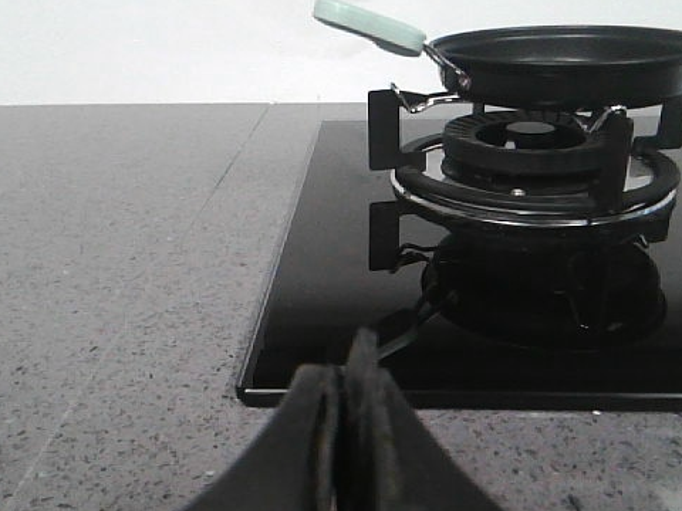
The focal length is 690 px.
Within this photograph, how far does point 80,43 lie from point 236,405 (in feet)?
1.849

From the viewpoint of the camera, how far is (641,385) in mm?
252

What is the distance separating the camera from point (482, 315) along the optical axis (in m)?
0.299

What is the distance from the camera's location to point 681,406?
0.798ft

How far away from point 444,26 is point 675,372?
0.497m

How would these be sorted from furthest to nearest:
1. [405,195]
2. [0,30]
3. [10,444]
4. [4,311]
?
[0,30] → [405,195] → [4,311] → [10,444]

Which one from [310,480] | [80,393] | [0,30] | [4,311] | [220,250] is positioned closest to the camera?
[310,480]

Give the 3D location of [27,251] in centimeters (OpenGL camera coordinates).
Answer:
(-16.9, 0.2, -38.1)

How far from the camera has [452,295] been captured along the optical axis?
1.033ft

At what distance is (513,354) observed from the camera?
0.892 feet

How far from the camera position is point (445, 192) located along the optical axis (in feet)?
1.315

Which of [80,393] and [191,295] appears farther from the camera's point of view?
[191,295]

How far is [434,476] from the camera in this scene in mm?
82

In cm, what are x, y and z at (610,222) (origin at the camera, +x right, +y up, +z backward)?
(14.5, 1.8, -37.4)

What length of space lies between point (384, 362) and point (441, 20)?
0.492 metres

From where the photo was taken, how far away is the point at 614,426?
0.775ft

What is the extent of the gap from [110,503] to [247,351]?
0.085 metres

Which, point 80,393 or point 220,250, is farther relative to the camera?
point 220,250

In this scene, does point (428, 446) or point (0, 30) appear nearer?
point (428, 446)

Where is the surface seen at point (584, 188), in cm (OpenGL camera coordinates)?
(13.9, 3.8, -39.6)

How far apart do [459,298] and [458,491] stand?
23.6 centimetres

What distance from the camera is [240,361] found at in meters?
0.276

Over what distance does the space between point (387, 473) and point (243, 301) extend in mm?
245
